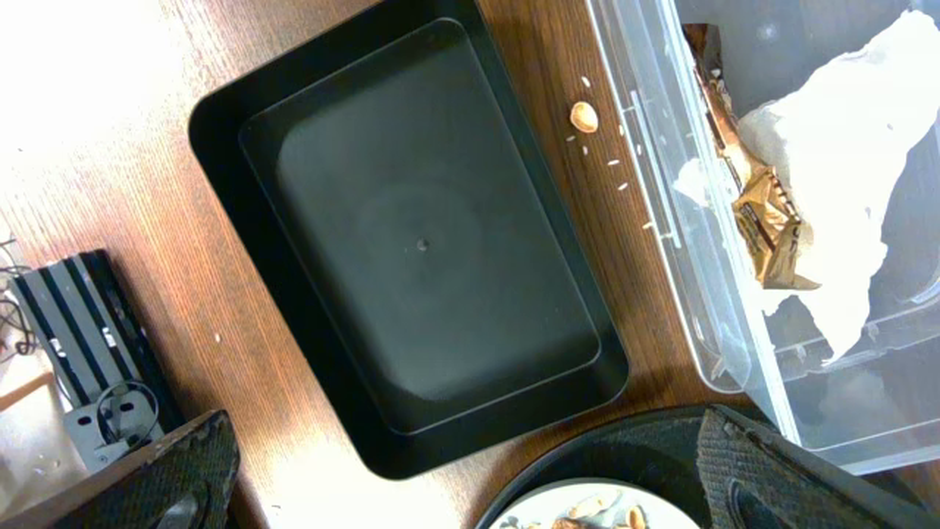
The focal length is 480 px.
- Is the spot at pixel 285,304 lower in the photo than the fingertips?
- no
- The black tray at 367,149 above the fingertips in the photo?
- yes
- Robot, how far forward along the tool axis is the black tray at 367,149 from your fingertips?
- around 24.5 cm
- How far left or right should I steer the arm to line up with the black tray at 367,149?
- 6.8 cm left
